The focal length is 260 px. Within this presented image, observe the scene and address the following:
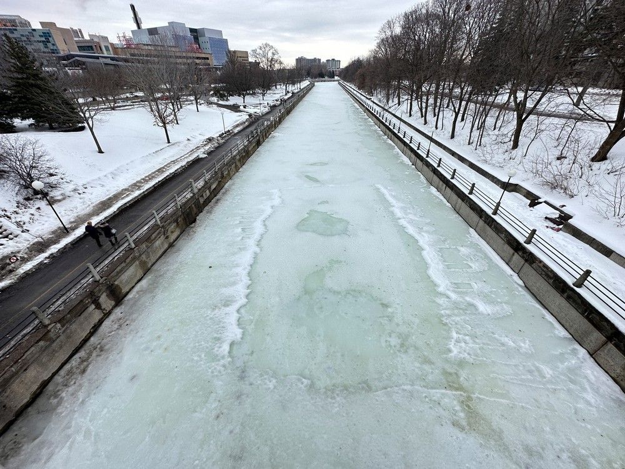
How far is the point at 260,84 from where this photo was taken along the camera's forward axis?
62.3 meters

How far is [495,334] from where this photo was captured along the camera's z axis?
7.71 metres

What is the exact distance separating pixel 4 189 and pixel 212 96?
5566 centimetres

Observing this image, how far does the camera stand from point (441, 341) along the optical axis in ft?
24.7

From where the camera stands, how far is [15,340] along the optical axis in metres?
6.13

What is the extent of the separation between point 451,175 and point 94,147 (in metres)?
25.3

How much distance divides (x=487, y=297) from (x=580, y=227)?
4.88 meters

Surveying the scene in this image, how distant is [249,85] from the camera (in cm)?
5512

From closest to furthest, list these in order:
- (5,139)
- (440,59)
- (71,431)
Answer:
(71,431) < (5,139) < (440,59)

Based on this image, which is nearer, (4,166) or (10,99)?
(4,166)

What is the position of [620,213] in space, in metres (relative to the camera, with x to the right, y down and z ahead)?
(11.62, -0.79, 9.76)

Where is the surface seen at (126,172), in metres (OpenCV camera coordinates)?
(-12.79, -4.28, 17.81)

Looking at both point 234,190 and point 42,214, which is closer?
point 42,214

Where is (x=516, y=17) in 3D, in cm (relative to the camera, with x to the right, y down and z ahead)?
(1304, -1384, 1655)

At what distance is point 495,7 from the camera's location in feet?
66.1

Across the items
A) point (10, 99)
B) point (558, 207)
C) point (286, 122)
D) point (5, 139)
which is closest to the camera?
point (558, 207)

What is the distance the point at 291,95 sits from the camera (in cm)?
6775

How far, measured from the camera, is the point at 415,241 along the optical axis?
11945 millimetres

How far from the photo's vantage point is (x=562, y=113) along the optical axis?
21500 millimetres

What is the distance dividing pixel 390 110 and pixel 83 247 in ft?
147

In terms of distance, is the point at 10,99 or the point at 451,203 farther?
the point at 10,99

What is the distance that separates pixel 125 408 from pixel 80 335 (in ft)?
9.02

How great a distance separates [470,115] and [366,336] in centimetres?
3076
